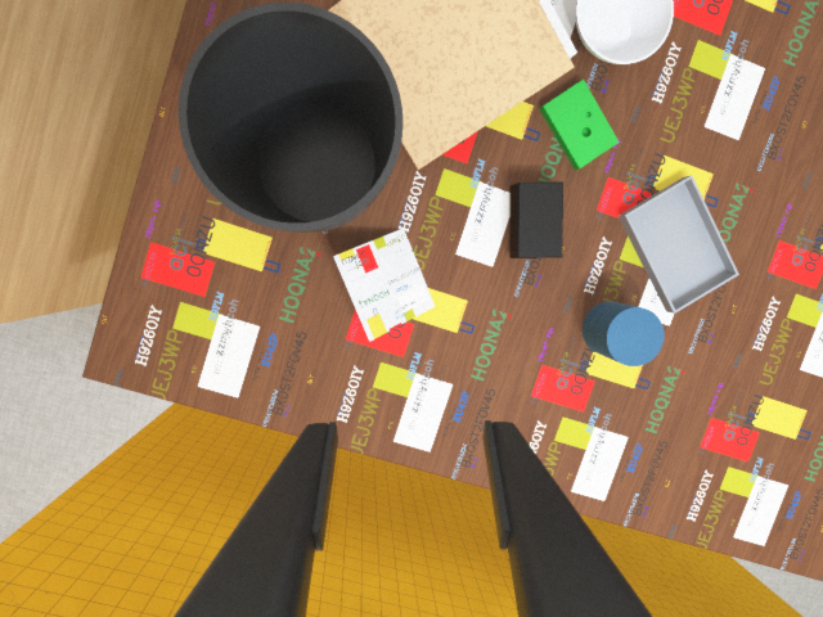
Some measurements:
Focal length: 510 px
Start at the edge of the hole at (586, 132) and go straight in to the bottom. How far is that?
about 0.6 cm
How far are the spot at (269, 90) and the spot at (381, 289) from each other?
about 18.5 cm
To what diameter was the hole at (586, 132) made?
about 0.9 cm
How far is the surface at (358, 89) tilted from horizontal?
about 87°
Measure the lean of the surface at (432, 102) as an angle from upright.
about 75°
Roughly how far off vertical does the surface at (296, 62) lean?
about 3°
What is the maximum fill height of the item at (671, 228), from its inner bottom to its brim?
about 1.2 cm
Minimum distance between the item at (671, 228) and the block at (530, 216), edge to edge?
about 6.6 cm
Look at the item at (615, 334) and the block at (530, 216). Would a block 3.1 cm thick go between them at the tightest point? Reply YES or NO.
YES
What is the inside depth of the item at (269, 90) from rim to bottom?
about 15.7 cm
